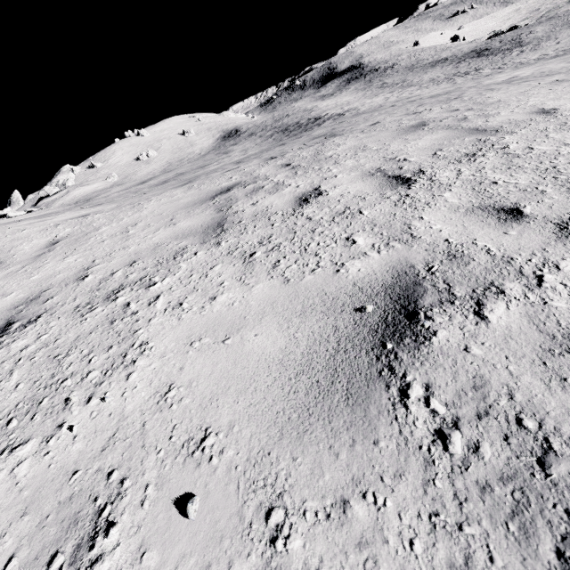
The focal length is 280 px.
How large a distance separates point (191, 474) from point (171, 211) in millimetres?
4169

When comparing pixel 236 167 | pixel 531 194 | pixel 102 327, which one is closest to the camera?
pixel 102 327

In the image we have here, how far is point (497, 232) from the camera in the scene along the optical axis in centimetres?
192

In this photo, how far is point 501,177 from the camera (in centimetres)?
265

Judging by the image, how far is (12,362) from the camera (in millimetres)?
1986

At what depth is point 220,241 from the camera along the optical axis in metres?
2.96

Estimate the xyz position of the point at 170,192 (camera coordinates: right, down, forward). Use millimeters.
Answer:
(-2337, -1883, 5820)

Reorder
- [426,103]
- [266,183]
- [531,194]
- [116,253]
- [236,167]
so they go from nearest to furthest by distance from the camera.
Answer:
[531,194] < [116,253] < [266,183] < [236,167] < [426,103]

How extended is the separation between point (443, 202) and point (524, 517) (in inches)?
91.1

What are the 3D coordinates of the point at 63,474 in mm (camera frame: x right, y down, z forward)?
(-924, 791, 1190)

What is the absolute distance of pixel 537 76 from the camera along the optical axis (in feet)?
33.8

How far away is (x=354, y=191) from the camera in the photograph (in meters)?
3.30

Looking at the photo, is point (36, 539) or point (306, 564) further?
point (36, 539)

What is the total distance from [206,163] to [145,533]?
2326 inches

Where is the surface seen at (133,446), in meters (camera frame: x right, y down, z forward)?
(-0.65, 0.69, 1.22)

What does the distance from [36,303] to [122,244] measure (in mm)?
1189

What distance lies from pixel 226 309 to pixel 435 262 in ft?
4.55

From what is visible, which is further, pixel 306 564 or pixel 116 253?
pixel 116 253

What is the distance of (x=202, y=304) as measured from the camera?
80.3 inches

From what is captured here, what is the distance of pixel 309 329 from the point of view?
1.57 m

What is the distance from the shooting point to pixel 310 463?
1006 millimetres

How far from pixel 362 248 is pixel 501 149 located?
263 centimetres
